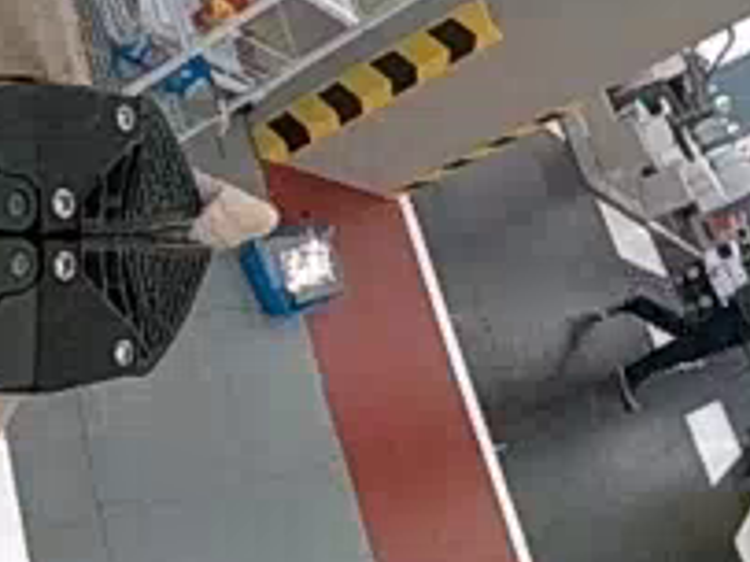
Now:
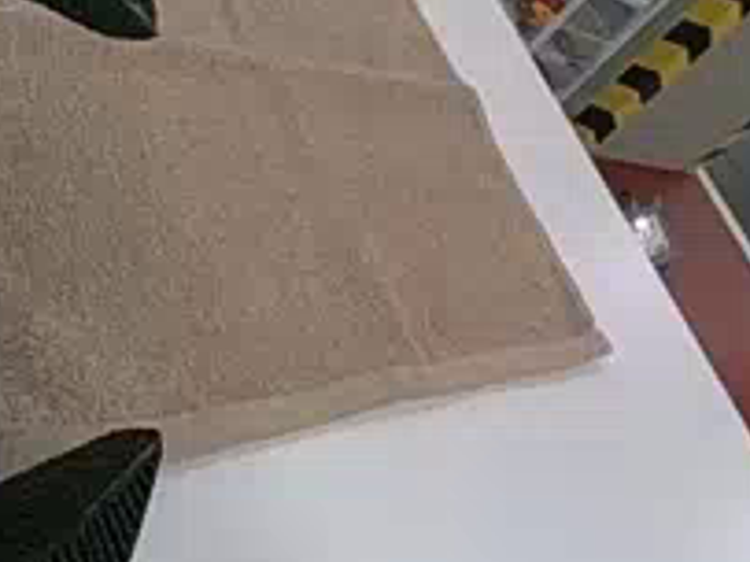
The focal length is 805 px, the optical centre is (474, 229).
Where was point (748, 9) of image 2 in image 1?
[456, 57]
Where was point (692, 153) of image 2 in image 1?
[393, 182]
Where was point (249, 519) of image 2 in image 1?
out of view
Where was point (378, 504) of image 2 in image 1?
out of view
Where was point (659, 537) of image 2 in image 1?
out of view
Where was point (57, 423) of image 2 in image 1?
out of view
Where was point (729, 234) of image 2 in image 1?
[416, 266]
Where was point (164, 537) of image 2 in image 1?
out of view
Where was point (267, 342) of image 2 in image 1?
out of view
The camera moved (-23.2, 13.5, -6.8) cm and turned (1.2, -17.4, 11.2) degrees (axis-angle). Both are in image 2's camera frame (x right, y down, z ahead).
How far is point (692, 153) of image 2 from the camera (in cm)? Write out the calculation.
Same point in image 1: (393, 182)
Lens distortion: small
Corrected for the turn = (393, 182) rotated by (-1.2, 17.4, -11.2) degrees = (632, 191)
Parallax in x = 632 - 692 = -60 px
Pixels from centre = 632 - 474 = 158 px
Depth = (focal length * move right - pixels from centre * move ahead) / parallax = (805 * (-23.2) - 158 * (-6.8)) / (-60) = (-18676 - (-1074.4)) / (-60) = -17601.6 / (-60) = 293.4 cm
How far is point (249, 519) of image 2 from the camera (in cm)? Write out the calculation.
Same point in image 1: out of view, so can't triangulate
Depth by eye: about 27.8 cm
